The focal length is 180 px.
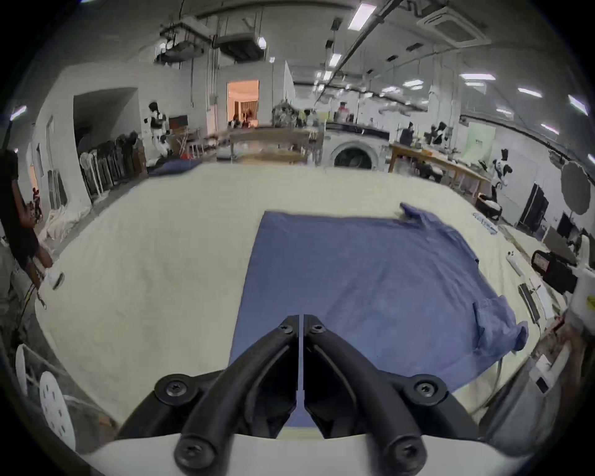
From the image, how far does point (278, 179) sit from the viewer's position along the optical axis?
707 mm

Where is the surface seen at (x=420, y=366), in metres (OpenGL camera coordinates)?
(0.187, -0.195, -0.179)

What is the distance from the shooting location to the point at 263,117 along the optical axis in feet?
16.337

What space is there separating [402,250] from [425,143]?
5719mm

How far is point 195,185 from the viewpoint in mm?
619

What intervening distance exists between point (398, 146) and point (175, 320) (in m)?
1.835

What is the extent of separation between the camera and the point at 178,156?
2838 mm

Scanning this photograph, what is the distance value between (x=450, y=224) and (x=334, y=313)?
2.015 feet

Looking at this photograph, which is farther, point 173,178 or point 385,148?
point 385,148

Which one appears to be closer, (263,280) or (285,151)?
(263,280)

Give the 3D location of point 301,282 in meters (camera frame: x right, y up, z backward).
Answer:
(0.006, -0.076, -0.303)

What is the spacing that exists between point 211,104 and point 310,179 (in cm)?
609.9

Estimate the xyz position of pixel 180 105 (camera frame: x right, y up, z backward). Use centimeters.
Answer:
(-359.4, 406.0, -357.8)

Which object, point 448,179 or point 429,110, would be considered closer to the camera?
point 448,179

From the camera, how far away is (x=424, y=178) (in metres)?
3.392

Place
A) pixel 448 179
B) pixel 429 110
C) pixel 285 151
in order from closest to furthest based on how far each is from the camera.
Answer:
pixel 285 151 < pixel 448 179 < pixel 429 110

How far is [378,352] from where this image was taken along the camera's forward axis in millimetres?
205

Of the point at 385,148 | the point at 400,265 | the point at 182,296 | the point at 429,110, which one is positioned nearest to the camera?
the point at 182,296

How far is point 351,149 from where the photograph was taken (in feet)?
4.407

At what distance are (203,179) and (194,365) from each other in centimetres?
71.8

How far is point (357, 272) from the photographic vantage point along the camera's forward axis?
0.328 meters

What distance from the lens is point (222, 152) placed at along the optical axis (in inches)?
126.09

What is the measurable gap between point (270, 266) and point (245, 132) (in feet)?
4.643
